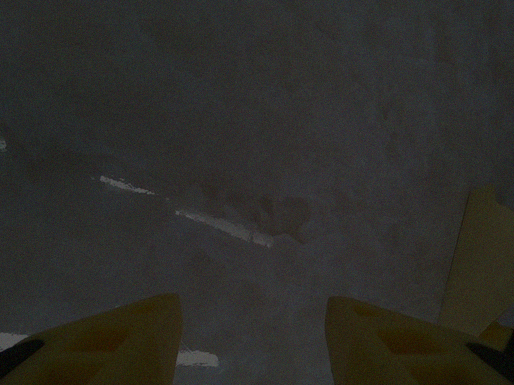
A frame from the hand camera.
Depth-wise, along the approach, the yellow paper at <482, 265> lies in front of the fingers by 6 in.
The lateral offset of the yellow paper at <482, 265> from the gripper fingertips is 8 in right.
